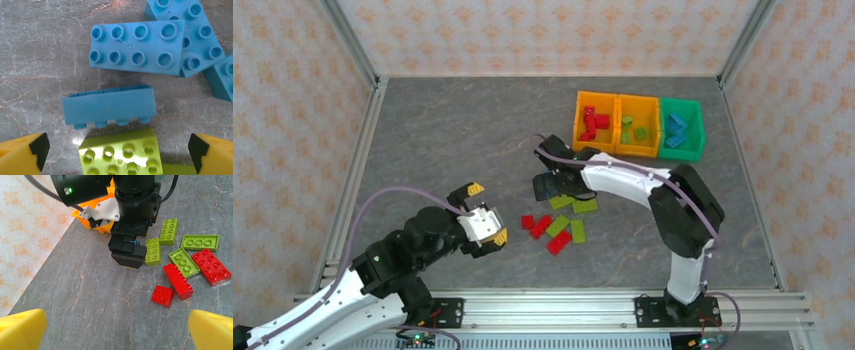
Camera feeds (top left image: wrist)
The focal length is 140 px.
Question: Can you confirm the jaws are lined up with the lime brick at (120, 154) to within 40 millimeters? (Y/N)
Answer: Y

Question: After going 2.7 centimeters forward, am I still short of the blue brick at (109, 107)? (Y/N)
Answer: N

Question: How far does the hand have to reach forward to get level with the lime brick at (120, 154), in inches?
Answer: ~0.3 inches

